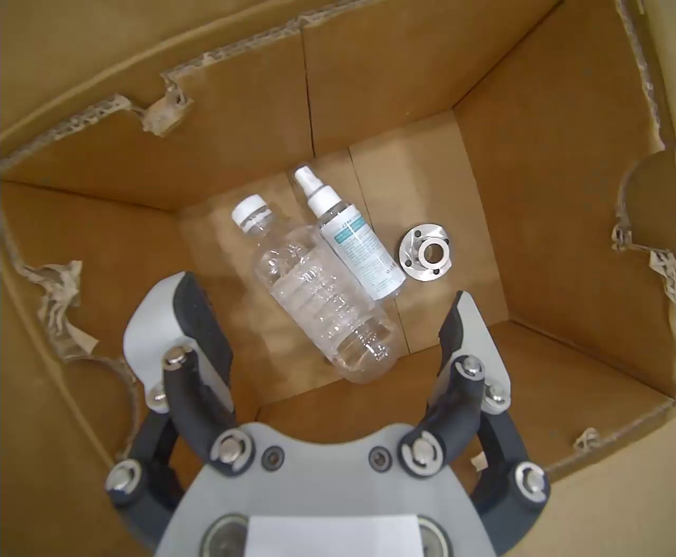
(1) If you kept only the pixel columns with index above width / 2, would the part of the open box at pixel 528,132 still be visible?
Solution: yes
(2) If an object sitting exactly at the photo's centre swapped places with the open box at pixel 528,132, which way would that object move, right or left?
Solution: right
